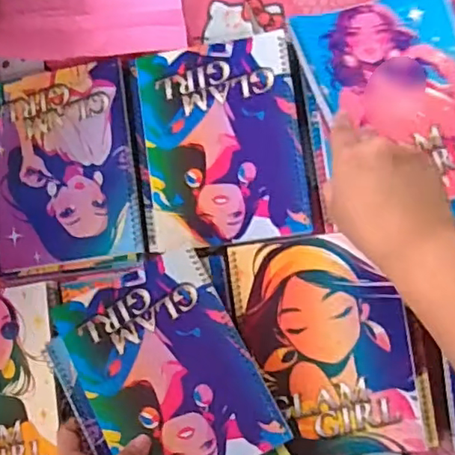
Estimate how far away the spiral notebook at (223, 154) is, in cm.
54.9
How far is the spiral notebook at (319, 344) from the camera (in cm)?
51.4
